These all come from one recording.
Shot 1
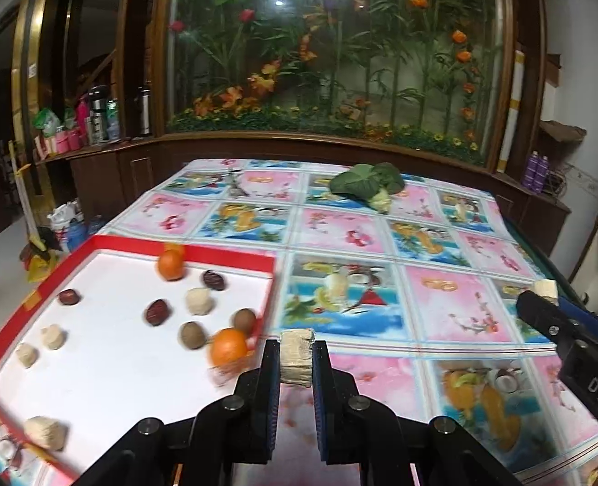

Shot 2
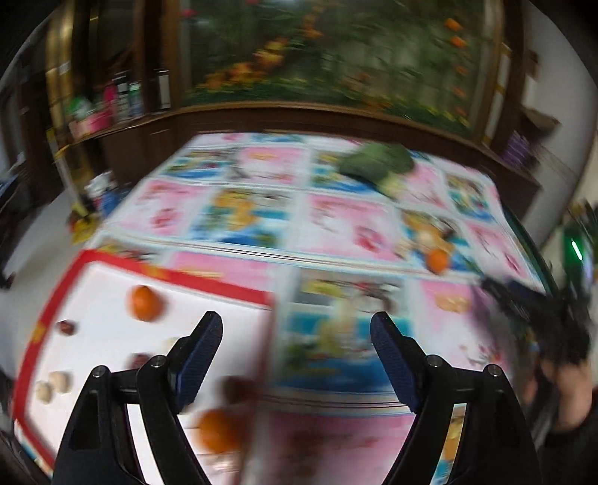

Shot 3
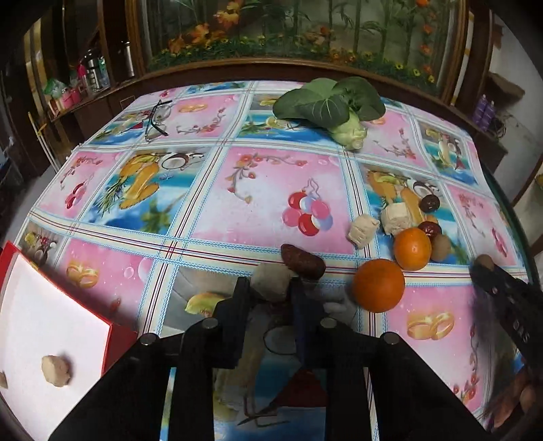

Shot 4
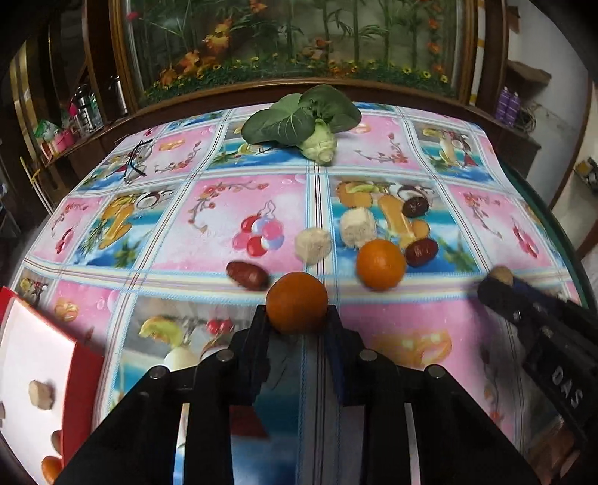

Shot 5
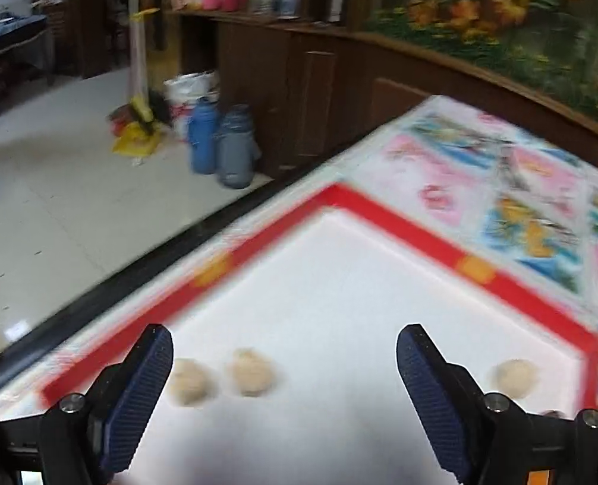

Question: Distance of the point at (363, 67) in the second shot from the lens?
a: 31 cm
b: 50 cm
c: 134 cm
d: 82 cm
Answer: d

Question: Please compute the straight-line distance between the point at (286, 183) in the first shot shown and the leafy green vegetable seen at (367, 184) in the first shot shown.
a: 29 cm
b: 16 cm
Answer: b

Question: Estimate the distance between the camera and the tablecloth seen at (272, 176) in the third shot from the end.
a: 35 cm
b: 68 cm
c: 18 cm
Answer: c

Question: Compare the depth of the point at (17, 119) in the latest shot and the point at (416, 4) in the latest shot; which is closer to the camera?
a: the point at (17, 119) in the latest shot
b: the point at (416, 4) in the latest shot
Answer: b

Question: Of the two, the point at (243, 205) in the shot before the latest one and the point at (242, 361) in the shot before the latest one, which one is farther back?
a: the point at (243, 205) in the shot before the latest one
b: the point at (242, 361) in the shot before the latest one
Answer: a

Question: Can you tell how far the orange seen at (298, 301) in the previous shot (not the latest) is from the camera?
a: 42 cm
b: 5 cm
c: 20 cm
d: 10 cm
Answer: d

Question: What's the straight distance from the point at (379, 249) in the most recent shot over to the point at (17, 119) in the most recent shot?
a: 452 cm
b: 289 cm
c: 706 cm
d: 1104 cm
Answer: b

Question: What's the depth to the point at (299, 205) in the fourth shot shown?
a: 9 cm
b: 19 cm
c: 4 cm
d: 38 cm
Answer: b

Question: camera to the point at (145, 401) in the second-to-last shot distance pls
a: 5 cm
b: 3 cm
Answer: a

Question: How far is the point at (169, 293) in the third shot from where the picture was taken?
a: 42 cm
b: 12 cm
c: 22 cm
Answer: b

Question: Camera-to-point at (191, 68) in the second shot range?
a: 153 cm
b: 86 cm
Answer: b

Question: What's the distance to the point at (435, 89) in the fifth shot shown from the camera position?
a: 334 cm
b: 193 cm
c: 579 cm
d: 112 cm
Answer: d

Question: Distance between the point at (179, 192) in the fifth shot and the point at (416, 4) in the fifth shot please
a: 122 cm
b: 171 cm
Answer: a

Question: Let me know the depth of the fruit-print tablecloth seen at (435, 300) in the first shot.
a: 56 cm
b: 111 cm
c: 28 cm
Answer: c

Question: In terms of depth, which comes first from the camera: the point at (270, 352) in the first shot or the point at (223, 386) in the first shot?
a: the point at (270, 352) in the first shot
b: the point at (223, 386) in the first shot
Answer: a

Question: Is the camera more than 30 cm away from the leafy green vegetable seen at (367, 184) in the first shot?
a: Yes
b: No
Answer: a

